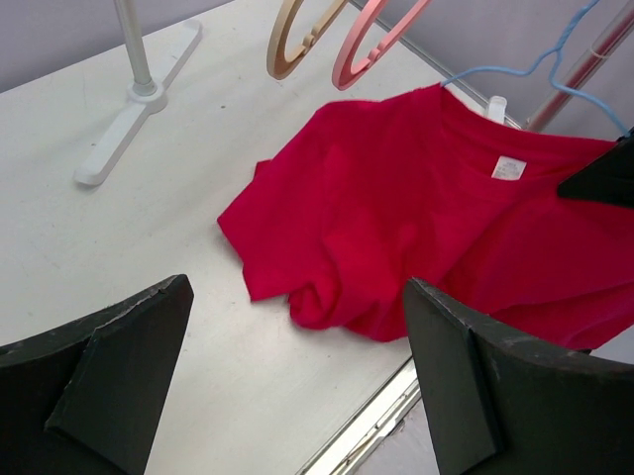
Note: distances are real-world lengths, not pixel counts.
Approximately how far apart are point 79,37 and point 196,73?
0.639 ft

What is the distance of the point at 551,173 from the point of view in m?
0.362

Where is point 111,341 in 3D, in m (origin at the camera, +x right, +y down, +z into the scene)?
(-0.048, 0.024, 0.093)

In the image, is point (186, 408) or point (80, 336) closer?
point (80, 336)

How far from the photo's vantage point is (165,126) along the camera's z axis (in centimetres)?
61.3

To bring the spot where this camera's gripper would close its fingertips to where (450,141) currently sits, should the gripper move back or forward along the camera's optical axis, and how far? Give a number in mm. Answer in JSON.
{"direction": "forward", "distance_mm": 239}

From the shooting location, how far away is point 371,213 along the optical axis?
0.464 meters

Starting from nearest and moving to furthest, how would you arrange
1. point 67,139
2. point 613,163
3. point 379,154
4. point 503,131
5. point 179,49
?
point 613,163 < point 503,131 < point 379,154 < point 67,139 < point 179,49

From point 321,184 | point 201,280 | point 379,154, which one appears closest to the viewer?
point 379,154

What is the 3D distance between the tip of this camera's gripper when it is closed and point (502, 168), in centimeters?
31.2

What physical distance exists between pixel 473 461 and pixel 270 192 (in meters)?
0.412

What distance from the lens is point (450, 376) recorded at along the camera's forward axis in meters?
0.100

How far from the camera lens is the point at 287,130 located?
641 millimetres

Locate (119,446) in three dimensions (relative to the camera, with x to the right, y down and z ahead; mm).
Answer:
(-48, 52, 97)

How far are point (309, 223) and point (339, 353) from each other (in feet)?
0.558

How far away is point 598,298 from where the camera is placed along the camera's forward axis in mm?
398

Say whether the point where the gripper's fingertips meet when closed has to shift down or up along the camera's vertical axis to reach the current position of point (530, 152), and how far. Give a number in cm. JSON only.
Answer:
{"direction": "up", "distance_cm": 10.0}

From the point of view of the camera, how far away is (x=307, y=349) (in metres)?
0.491

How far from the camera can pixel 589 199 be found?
1.151 feet

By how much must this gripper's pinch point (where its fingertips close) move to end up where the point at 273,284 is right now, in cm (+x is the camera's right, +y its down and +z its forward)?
(-4.0, 3.9, 35.2)

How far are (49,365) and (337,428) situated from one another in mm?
439

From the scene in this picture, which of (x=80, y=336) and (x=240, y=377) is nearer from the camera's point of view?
(x=80, y=336)

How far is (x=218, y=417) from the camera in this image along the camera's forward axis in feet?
1.458

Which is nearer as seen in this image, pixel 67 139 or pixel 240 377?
pixel 240 377

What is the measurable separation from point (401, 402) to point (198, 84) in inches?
23.03

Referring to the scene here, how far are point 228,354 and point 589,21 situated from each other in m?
0.726

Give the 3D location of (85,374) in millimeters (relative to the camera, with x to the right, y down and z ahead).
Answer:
(-48, 29, 83)
